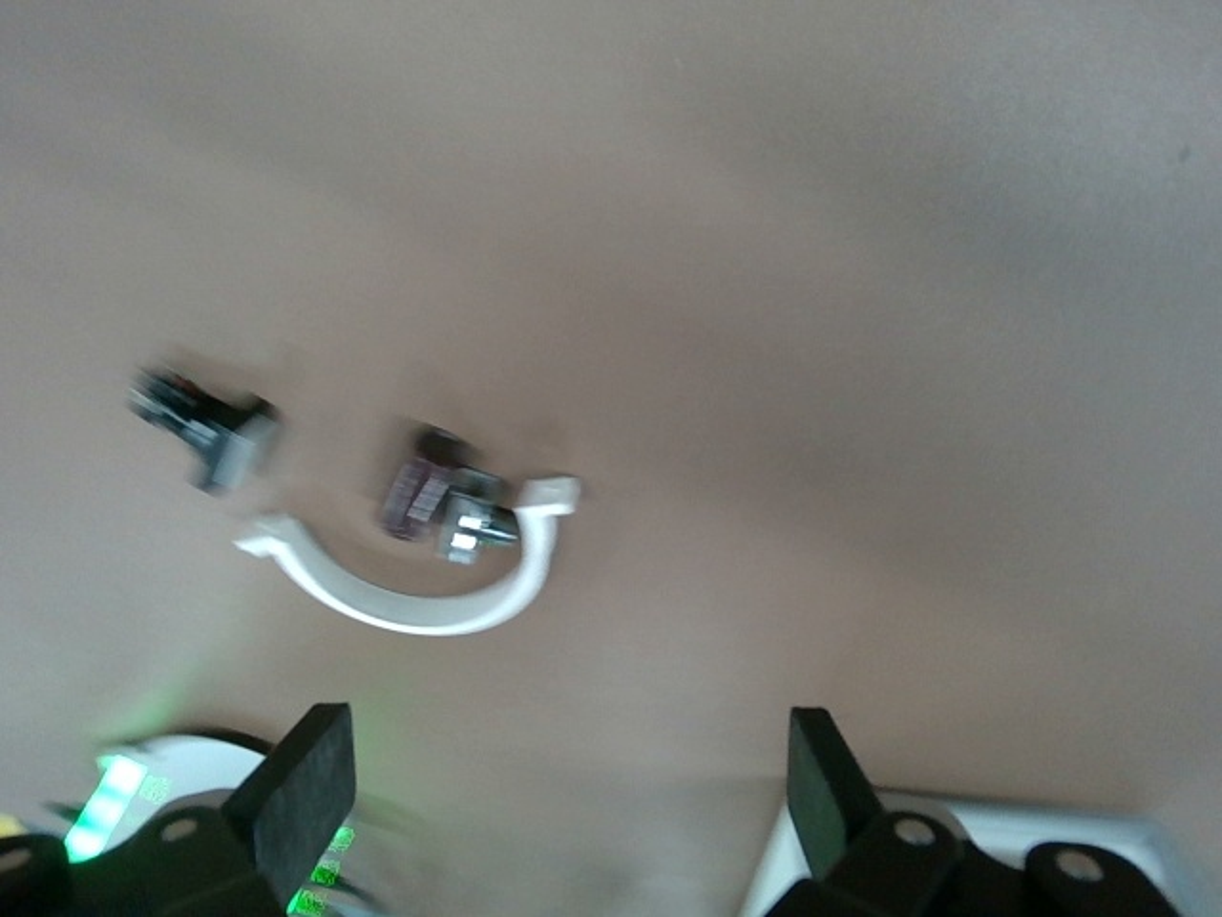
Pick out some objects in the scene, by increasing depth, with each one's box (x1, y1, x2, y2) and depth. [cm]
small metal motor: [380, 426, 519, 565], 39.0 cm
white curved plastic part: [235, 478, 580, 636], 42.8 cm

